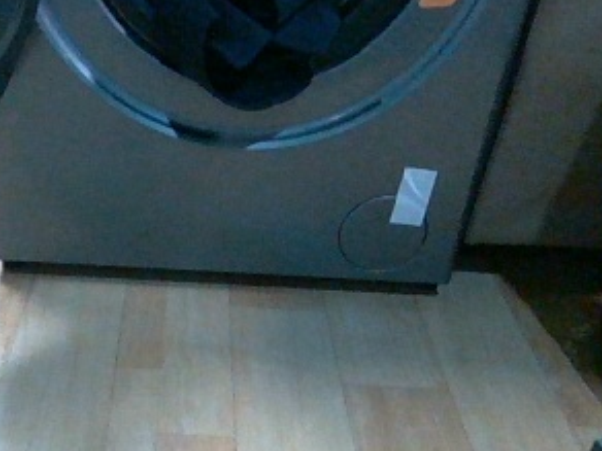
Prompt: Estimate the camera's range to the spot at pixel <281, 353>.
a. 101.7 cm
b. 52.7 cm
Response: a.

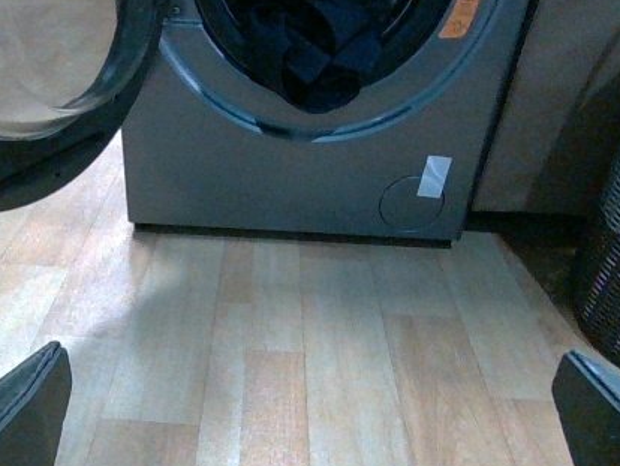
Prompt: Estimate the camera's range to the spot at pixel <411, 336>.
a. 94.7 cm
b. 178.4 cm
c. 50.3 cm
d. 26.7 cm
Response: a.

